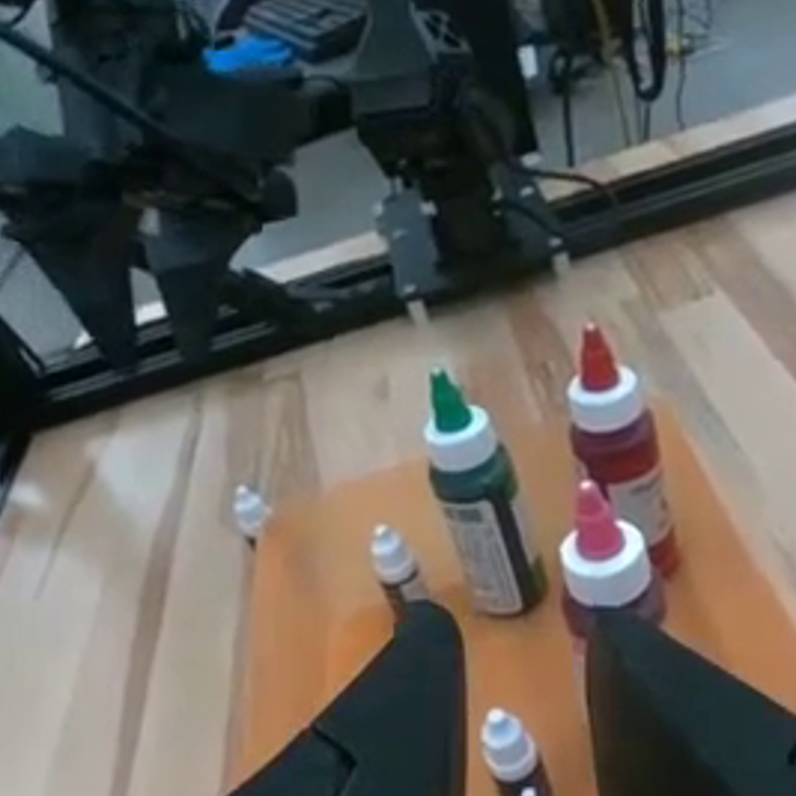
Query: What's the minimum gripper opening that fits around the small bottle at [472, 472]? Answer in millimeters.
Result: 33 mm
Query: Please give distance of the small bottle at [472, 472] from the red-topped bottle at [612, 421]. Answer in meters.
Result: 0.059 m
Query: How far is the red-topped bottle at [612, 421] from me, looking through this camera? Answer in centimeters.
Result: 37.7 cm
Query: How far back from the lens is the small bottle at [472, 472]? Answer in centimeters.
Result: 38.8 cm
